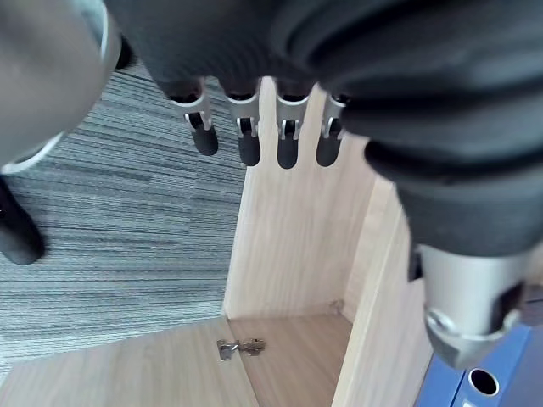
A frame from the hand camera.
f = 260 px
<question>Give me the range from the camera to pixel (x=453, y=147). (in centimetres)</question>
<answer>4.2 centimetres</answer>
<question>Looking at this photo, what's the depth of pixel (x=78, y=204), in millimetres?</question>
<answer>510 millimetres</answer>
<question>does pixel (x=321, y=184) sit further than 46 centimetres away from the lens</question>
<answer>Yes</answer>
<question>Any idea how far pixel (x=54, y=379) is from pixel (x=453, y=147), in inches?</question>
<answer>27.7 inches</answer>
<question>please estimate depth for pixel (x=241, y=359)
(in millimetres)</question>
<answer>539 millimetres</answer>
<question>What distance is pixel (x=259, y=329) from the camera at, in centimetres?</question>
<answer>63.3 centimetres</answer>
